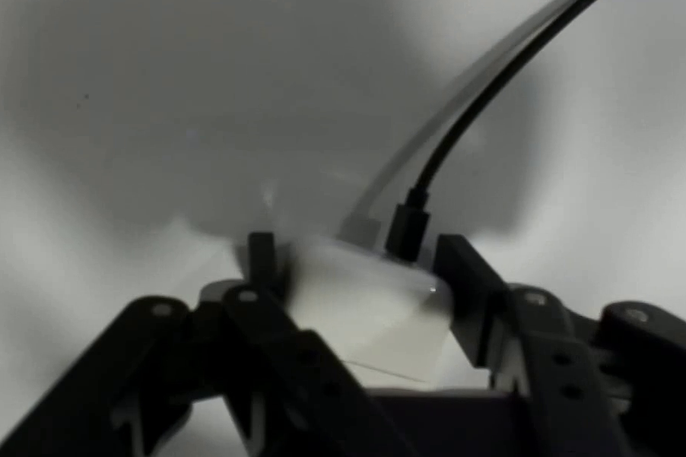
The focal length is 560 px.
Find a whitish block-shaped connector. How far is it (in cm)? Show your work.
Pixel: (369, 309)
Edges: (290, 290), (441, 343)
Apparent size = √((441 − 290)² + (343 − 290)²) = 160 px
Actual size ≈ 4.3 cm
Distance from the camera = focal length × actual size ÷ apparent size = 560 × 4.3 ÷ 160 = 15.1 cm
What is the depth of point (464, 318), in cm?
14.7
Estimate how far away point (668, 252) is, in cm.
17.4
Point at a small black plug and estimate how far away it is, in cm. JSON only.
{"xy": [408, 233], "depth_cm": 16.0}
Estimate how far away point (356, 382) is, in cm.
9.1
